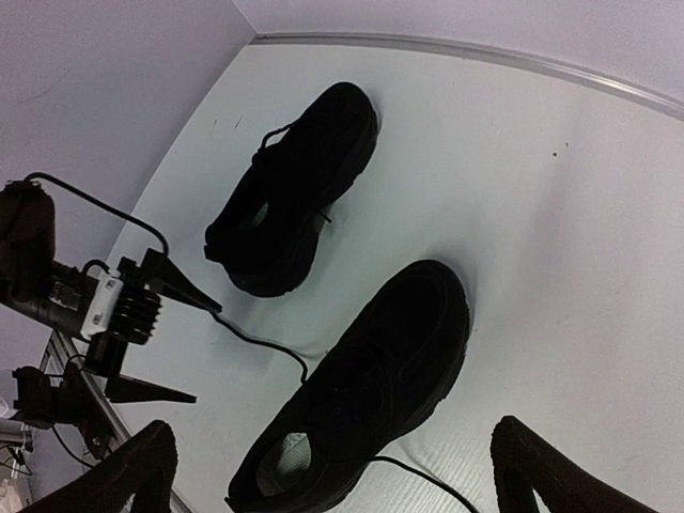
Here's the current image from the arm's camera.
<question>how much further is the surface at <197, 122> than the surface at <188, 296> from the cam</question>
<answer>The surface at <197, 122> is farther by 32.5 centimetres.</answer>
<question>Please report the distance between the lens and the surface at <445, 283>.</question>
<answer>It's about 28.9 centimetres away.</answer>
<question>Farther one, the surface at <456, 447> or the surface at <245, 408>?</question>
<answer>The more distant is the surface at <245, 408>.</answer>
<question>farther from camera: the surface at <255, 170> than the surface at <274, 339>? True or false?</question>
<answer>False.</answer>
<question>Looking at this photo, what's the depth of the back shoe at <294, 193>?</question>
<answer>Depth: 36.5 centimetres.</answer>
<question>How far is the back shoe at <294, 193> from the surface at <188, 296>?</question>
<answer>It's about 14.4 centimetres.</answer>
<question>How far does the surface at <445, 283> sit from the surface at <255, 170>?</question>
<answer>20.8 centimetres or so.</answer>
<question>What is the distance between the surface at <245, 408> and the surface at <456, 447>, measured point to point?</question>
<answer>Around 23.6 centimetres, point to point.</answer>
